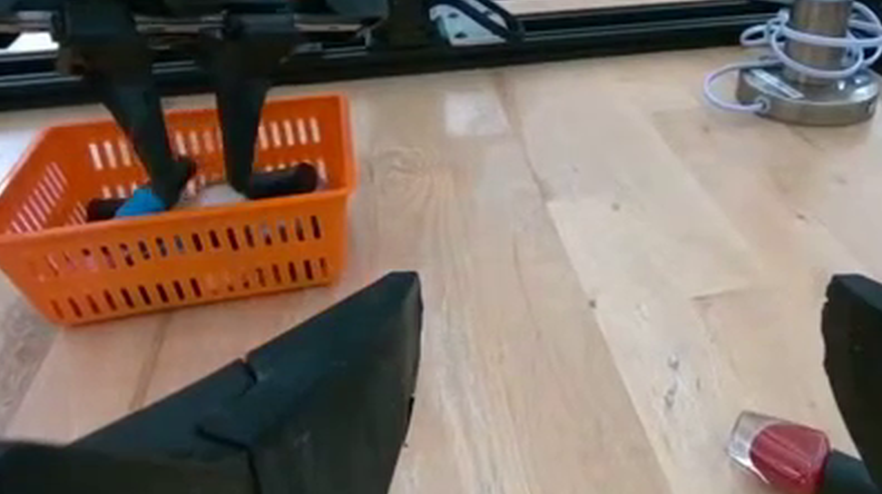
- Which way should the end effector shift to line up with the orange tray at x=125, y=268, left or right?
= left
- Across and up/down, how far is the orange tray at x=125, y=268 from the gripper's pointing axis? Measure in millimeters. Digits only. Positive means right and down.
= [-189, 88]
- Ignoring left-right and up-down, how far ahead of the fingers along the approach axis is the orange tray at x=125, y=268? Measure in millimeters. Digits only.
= 171
